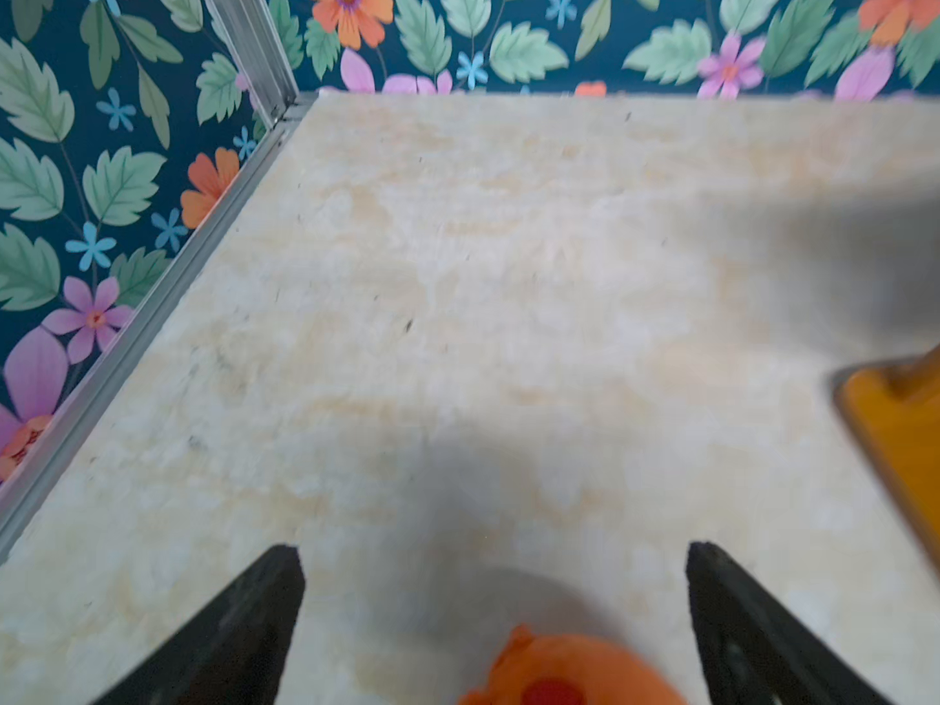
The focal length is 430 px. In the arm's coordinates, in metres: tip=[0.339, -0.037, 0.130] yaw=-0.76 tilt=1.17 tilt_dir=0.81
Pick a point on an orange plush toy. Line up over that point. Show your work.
Orange plush toy: at (570, 667)
Spot straight below the gripper: (506, 634)
Error right in the picture: about 0.023 m
Error up in the picture: about -0.013 m
Picture right, in the arm's axes = (cos(yaw), sin(yaw)) = (cos(-0.76), sin(-0.76)) = (0.725, -0.689)
Picture up, in the arm's axes = (-sin(yaw), cos(yaw)) = (0.689, 0.725)
Move = error right * picture right + error up * picture up = 0.023 * (0.725, -0.689) + (-0.013) * (0.689, 0.725) = (0.008, -0.025) m
Target = tip + move = (0.339, -0.037) + (0.008, -0.025) = (0.347, -0.062) m
Length of the move = sqrt(0.008^2 + (-0.025)^2) = 0.026 m
Lined up to begin with (within 0.02 m)? 0.026 >= 0.02, so no
